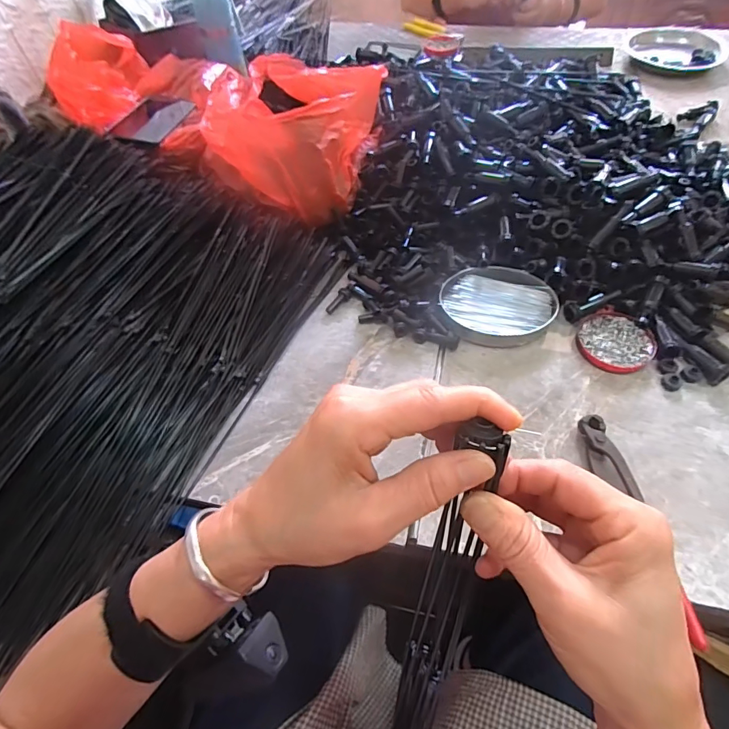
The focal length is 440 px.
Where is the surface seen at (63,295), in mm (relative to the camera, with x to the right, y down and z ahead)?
(-332, -76, 487)

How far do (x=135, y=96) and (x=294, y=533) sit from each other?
0.798 m

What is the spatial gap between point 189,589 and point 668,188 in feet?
2.197

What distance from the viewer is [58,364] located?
0.455m

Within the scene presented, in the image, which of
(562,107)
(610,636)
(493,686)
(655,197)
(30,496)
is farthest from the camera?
(562,107)

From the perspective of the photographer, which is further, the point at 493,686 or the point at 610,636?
the point at 493,686

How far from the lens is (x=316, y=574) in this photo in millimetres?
511

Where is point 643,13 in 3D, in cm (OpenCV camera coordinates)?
(99.2, -124.5, 159.2)

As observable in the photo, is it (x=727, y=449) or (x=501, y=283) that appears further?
(x=501, y=283)

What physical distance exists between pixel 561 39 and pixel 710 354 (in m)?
0.851

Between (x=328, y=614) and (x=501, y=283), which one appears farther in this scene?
(x=501, y=283)

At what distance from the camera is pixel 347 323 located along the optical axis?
21.78 inches

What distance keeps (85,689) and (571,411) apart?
0.453 metres

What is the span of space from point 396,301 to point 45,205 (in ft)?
1.402

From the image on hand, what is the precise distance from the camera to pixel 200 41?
2.653 feet

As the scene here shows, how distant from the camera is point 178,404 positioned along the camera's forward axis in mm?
469

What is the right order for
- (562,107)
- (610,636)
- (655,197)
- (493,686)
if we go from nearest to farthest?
1. (610,636)
2. (493,686)
3. (655,197)
4. (562,107)

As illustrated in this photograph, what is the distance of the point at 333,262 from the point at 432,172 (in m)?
0.181

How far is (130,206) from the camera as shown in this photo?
0.541 meters

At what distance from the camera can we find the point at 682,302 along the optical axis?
20.01 inches

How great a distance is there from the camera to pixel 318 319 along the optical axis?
0.558 meters

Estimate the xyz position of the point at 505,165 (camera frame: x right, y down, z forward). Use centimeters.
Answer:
(18.5, -26.0, 58.2)

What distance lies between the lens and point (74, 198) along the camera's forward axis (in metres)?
0.529
